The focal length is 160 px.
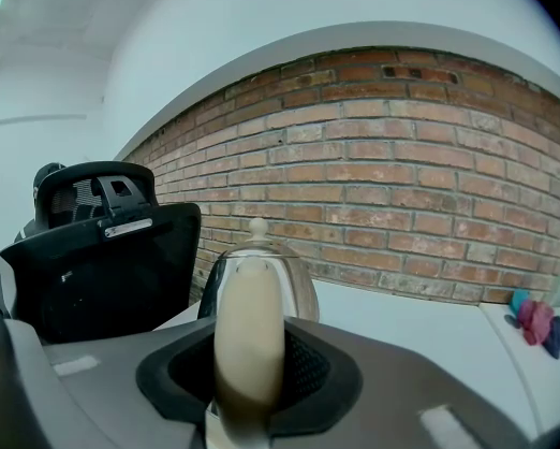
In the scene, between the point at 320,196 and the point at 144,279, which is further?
the point at 320,196

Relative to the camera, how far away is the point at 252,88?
493mm

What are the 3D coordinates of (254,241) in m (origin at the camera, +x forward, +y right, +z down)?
(0.164, -0.026, 0.017)

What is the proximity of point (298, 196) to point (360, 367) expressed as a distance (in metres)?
0.48

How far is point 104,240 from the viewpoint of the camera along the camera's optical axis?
171 millimetres

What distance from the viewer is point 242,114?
52.9 centimetres

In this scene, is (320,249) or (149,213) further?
(320,249)

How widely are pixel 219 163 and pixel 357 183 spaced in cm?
50.6

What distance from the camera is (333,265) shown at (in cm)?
49.2

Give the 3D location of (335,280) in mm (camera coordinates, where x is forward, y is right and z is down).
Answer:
(495, 179, 176)

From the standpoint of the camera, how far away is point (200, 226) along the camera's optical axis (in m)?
0.47

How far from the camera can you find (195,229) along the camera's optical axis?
45.2cm

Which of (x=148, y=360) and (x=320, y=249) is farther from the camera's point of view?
(x=320, y=249)

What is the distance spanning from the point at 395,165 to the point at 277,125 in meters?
0.36

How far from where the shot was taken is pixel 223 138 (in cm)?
58.2

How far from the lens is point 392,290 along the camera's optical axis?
0.42m

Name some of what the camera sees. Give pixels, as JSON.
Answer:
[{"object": "handle", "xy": [249, 331]}]

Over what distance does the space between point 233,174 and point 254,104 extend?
26.6cm
